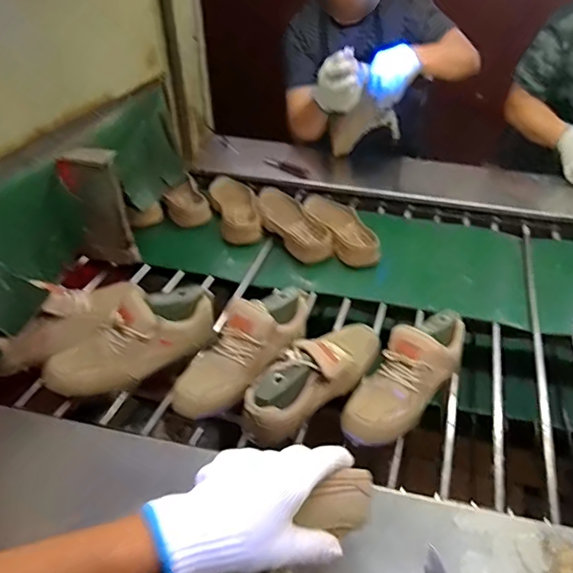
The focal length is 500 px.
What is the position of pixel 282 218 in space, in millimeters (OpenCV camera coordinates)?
(-6, -150, 1130)

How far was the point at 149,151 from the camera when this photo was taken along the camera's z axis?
1157mm

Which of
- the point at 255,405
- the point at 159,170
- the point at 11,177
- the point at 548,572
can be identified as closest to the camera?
the point at 548,572

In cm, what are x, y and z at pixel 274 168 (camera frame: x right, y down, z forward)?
(-2.9, -31.0, 136.0)

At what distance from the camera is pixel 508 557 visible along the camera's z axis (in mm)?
535

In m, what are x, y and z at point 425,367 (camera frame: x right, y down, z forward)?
(0.198, 0.115, 0.694)

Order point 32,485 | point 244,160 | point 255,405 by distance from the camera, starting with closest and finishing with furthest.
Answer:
point 255,405
point 32,485
point 244,160

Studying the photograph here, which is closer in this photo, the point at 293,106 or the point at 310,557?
the point at 310,557

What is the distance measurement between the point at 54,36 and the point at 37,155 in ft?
0.65

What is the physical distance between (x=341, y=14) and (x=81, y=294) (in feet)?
3.10

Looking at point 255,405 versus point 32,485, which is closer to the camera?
point 255,405

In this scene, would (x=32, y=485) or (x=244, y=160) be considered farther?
(x=244, y=160)

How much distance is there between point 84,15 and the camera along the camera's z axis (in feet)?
3.10

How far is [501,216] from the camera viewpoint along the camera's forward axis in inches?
46.70

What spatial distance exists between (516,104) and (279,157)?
0.66 m

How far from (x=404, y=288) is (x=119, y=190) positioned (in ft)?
1.89

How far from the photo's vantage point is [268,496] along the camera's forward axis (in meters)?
0.40

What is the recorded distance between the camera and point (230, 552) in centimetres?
37.3

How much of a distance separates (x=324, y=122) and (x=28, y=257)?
81.9 cm

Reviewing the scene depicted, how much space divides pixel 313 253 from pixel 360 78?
44.2 cm

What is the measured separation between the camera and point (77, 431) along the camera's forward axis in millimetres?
783

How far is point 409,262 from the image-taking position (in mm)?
1073

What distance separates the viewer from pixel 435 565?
0.46 meters
